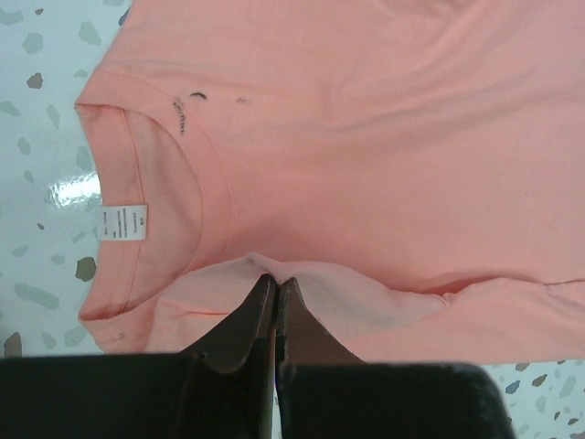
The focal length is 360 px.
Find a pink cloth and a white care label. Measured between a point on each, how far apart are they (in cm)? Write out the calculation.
Pink cloth: pixel (390, 145), depth ≈ 29.0 cm
White care label: pixel (121, 223), depth ≈ 25.8 cm
Gap in the image plane ≈ 21.4 cm
Depth gap = 29.0 - 25.8 = 3.2 cm
Distance = √(gap in the image plane² + depth gap²) = √(21.4² + 3.2²) = 21.6 cm
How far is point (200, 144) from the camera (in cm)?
26.1
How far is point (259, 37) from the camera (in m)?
0.256
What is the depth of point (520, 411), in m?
0.370
